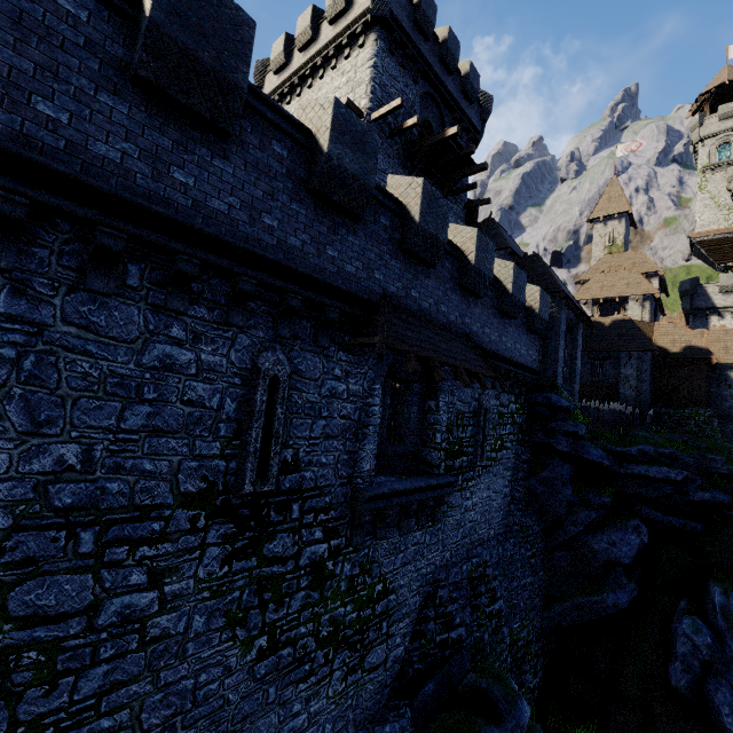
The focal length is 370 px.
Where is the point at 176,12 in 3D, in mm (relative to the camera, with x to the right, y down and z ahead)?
(-2497, -4670, 4828)

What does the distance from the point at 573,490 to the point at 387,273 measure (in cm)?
1670

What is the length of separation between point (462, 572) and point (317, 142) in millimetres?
13037

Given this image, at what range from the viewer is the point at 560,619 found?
55.0 ft

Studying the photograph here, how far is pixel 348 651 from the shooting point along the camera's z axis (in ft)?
28.9

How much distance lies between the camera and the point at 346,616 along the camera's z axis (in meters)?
8.72

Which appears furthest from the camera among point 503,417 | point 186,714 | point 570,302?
point 570,302

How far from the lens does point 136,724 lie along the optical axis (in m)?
5.49

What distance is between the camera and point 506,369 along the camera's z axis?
1470cm

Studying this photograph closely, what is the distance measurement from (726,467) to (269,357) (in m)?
26.1

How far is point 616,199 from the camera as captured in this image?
4006cm

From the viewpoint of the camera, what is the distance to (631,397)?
26.5 m

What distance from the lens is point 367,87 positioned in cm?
1731

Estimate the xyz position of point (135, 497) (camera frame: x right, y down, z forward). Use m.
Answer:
(-3.41, 1.94, 5.41)

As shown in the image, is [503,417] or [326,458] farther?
[503,417]

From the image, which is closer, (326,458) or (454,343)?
(326,458)

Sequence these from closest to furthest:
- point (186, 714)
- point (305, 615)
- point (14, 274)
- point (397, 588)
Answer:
point (14, 274)
point (186, 714)
point (305, 615)
point (397, 588)

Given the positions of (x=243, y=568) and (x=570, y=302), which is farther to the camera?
(x=570, y=302)

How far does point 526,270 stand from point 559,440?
10.2 meters

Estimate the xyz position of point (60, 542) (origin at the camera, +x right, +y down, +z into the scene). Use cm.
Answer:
(-400, 230, 479)

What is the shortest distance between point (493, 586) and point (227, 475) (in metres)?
11.9

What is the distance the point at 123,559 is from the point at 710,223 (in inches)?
2635

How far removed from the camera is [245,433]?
664cm
